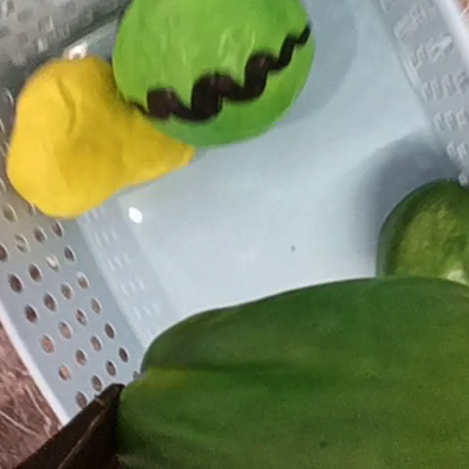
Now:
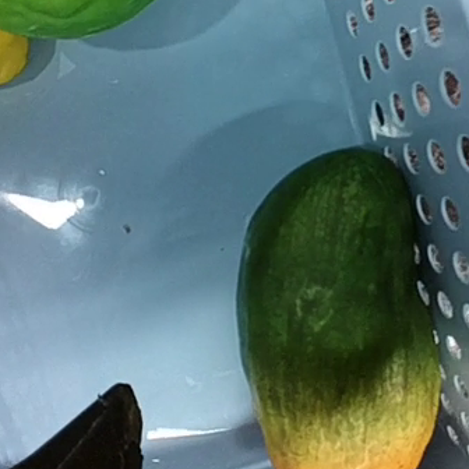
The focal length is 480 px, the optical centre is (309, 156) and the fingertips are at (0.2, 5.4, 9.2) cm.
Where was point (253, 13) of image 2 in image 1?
[354, 85]
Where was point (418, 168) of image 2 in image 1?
out of view
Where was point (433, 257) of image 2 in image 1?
out of view
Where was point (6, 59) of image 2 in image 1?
[183, 158]
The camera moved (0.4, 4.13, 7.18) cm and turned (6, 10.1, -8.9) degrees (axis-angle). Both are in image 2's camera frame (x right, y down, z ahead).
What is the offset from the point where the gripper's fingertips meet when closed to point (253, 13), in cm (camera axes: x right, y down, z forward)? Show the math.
In image 1: (354, 85)
Lens distortion: small
Corrected for the turn = (354, 85) rotated by (-6, -10.1, 8.9) degrees = (276, 137)
Parallax in y = 137 - 13 = 124 px
Pixels from centre = 137 - 156 = -19 px
Depth = (focal length * move down - pixels from centre * move ahead) / parallax = (480 * 4.13 - (-19) * 7.18) / 124 = (1982.4 - (-136.42)) / 124 = 2118.82 / 124 = 17.1 cm
Right of the camera ~ -2.1 cm
Down from the camera ~ -5.3 cm
Offset = (right, down, depth) - fingertips = (-2.1, -5.3, 17.1) - (0.2, 5.4, 9.2) = (-2.3, -10.7, 7.9) cm
Between the fingers? no
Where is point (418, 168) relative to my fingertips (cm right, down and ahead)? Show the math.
In image 1: out of view, so can't triangulate
Depth by eye ~ 12.9 cm
Right of the camera = (x - centre x) * depth / focal length = (418 - 309) * 12.9 / 480 = 2.9 cm
Down from the camera = (y - centre y) * depth / focal length = (168 - 156) * 12.9 / 480 = 0.3 cm
Offset = (right, down, depth) - fingertips = (2.9, 0.3, 12.9) - (0.2, 5.4, 9.2) = (2.7, -5.1, 3.7) cm
Between the fingers? no
